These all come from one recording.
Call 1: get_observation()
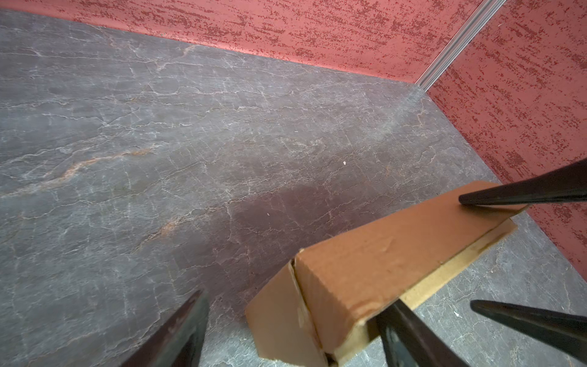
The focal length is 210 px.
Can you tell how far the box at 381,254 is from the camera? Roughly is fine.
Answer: Its depth is about 0.09 metres.
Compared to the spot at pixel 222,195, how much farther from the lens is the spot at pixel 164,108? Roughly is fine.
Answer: About 0.04 metres.
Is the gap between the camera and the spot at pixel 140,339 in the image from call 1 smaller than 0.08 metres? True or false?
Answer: False.
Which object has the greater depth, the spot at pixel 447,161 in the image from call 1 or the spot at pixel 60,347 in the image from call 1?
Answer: The spot at pixel 447,161 in the image from call 1 is further.
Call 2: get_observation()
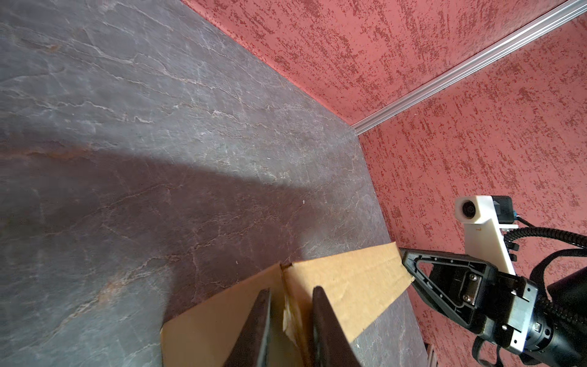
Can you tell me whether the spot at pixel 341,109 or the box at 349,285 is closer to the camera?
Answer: The box at 349,285 is in front.
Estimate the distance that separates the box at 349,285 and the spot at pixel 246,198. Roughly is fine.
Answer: Just about 0.18 metres.
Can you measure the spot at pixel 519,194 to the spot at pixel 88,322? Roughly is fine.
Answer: That's roughly 0.86 metres.
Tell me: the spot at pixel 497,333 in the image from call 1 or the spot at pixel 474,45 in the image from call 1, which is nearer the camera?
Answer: Looks like the spot at pixel 497,333 in the image from call 1.
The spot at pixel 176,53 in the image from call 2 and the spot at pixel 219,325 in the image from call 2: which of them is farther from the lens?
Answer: Probably the spot at pixel 176,53 in the image from call 2.
